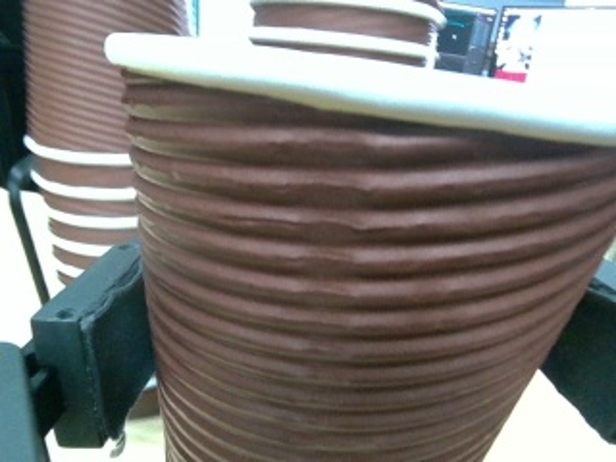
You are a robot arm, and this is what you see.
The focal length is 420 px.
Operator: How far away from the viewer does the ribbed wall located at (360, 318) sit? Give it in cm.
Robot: Roughly 4.9 centimeters from the viewpoint.
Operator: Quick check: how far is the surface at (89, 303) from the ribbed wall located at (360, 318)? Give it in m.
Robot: It comes to 0.046 meters.
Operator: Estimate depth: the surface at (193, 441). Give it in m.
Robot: Roughly 0.066 meters from the viewpoint.
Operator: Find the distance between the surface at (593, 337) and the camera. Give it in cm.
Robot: The depth is 7.4 centimeters.
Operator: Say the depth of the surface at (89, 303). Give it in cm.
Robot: 6.7 centimeters, roughly.
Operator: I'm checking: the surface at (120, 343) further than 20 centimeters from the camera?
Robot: No
